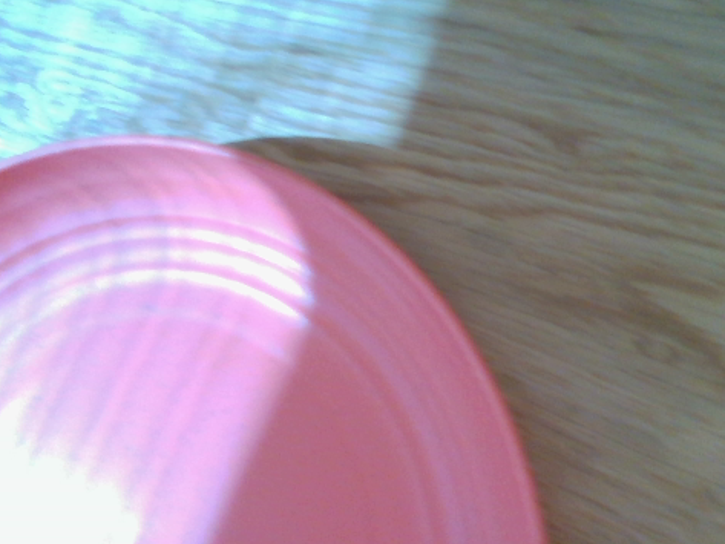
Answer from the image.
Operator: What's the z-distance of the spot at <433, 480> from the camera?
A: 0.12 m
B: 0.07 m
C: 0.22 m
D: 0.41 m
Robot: C
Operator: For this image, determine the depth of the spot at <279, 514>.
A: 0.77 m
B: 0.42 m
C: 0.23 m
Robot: C
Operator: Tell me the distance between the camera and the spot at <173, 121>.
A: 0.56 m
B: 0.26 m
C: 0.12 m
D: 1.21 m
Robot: B
